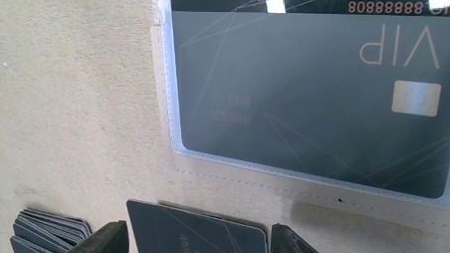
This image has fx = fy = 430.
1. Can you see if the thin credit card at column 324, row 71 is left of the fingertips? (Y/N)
N.
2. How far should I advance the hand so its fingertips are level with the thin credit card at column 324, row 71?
1.6 cm.
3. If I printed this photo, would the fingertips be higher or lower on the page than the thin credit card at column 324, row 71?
Lower.
